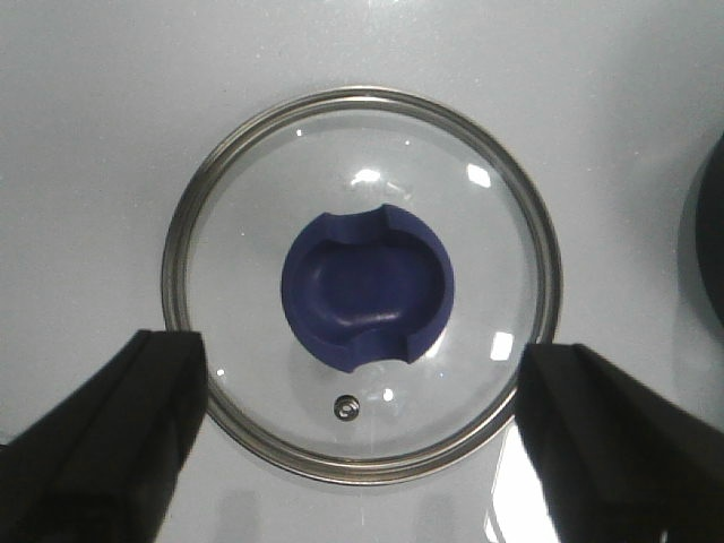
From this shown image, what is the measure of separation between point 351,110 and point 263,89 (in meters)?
0.04

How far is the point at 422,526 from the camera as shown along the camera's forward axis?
248mm

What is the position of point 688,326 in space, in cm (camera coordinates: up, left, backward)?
(-3.6, -14.7, -25.3)

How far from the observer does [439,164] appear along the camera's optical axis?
25.4cm

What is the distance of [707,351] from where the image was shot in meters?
0.25

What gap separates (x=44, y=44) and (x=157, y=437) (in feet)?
0.79

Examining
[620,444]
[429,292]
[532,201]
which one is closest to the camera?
[620,444]

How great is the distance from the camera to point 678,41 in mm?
260

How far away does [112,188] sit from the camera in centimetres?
25.3

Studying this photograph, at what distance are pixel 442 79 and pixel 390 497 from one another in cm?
19.0

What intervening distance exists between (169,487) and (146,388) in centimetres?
1.6

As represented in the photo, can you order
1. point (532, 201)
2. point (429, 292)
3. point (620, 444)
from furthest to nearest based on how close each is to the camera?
1. point (532, 201)
2. point (429, 292)
3. point (620, 444)

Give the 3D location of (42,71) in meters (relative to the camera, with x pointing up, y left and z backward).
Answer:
(0.080, 0.146, -0.256)

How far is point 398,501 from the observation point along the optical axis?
9.75 inches

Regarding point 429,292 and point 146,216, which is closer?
point 429,292

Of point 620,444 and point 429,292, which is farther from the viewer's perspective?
point 429,292

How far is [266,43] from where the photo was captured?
25.8cm

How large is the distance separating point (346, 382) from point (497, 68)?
0.524 ft

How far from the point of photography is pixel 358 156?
0.25 m

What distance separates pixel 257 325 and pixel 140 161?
0.09 meters

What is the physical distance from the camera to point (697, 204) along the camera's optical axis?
0.25m

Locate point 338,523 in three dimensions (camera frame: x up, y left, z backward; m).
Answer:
(-0.122, 0.011, -0.246)

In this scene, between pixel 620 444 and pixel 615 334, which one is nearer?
pixel 620 444
